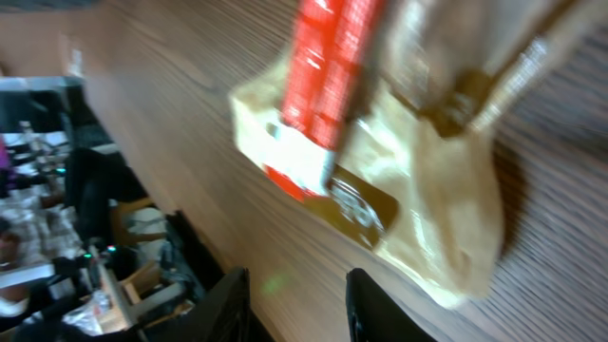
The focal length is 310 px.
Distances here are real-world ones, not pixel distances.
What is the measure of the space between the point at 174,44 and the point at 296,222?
0.198 meters

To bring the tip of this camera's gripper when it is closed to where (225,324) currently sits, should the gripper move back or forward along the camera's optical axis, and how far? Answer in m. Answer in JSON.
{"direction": "back", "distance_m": 0.025}

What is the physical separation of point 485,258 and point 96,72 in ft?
1.951

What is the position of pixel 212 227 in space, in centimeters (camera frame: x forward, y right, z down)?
(33.0, -9.5, 6.2)

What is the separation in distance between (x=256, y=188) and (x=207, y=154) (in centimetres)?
7.4

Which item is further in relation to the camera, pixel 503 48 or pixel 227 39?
pixel 227 39

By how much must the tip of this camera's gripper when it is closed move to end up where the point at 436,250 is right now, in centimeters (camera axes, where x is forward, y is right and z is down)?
(2.7, 5.4, -0.3)

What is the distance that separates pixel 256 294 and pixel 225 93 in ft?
0.626

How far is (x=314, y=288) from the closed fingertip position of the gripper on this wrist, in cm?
14.3

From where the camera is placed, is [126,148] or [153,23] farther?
[126,148]

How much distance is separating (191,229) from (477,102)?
1.124 feet

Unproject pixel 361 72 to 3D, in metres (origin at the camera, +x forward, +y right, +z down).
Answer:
(0.105, 0.021, -0.033)

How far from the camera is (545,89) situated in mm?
103

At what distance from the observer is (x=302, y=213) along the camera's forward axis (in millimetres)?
214

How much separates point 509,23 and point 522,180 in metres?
0.057

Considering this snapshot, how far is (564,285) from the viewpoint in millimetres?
114

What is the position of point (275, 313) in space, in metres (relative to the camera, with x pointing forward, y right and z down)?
(0.281, -0.024, 0.131)

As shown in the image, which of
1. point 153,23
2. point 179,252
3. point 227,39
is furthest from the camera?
point 179,252

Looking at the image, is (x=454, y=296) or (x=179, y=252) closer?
(x=454, y=296)

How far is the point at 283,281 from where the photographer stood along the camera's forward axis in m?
0.257

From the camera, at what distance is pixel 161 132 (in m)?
0.364

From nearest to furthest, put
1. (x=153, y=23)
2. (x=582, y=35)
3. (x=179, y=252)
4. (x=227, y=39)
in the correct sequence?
(x=582, y=35) < (x=227, y=39) < (x=153, y=23) < (x=179, y=252)

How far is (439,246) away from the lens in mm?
121

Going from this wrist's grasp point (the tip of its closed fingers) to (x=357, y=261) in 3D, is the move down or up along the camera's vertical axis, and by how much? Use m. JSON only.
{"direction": "down", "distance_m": 0.021}

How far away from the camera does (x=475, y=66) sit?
0.359 ft

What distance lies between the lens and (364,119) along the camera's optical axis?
116 millimetres

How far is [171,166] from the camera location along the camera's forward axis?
36.8 cm
